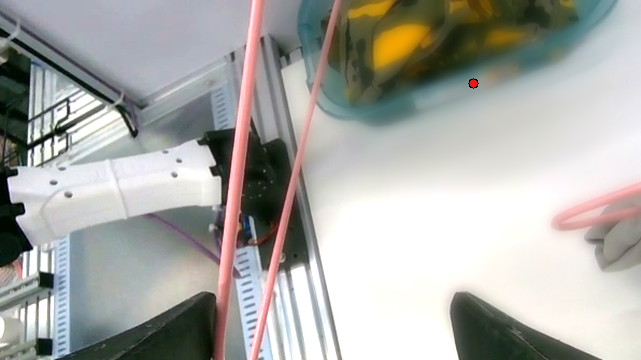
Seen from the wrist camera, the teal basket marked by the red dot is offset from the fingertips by 0.16m to the right.
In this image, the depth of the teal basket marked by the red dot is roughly 0.50m.
